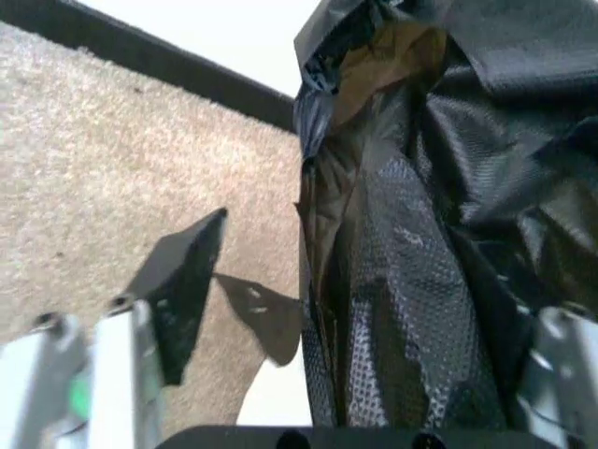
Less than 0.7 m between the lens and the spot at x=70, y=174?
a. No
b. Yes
b
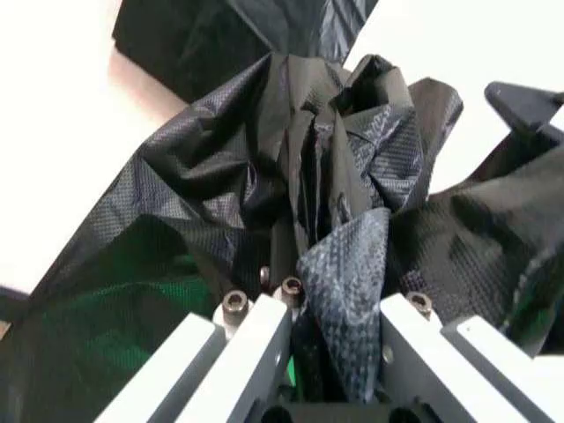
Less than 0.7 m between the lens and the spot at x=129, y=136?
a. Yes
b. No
a
